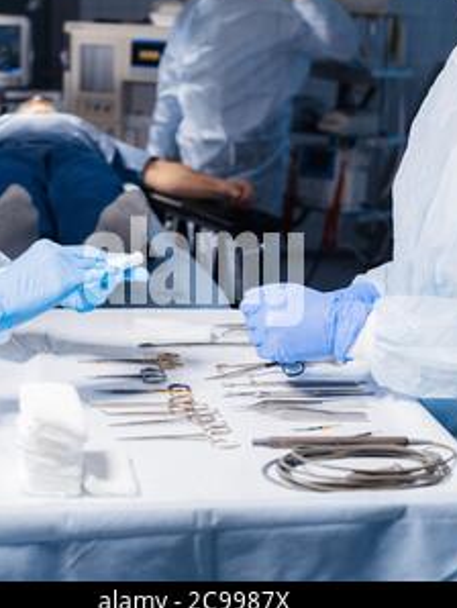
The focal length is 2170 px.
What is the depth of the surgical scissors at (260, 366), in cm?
308.6
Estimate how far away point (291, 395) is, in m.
2.992
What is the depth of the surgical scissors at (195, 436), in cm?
277.3
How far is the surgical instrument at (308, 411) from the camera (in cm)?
290.9
